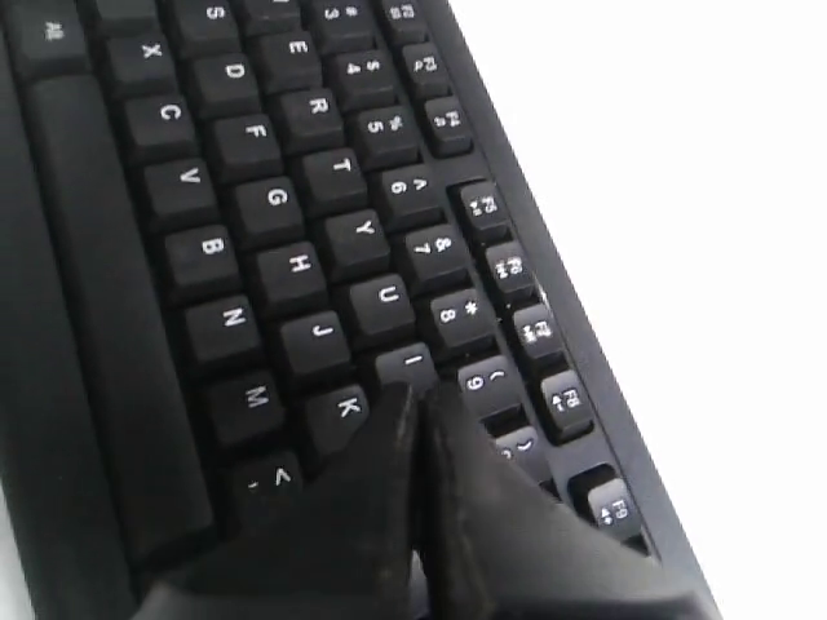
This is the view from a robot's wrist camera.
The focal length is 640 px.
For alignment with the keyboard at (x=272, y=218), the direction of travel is left.
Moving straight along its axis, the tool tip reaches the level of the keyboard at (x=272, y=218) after 58 millimeters.
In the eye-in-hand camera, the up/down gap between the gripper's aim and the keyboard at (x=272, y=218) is 32 millimeters up.
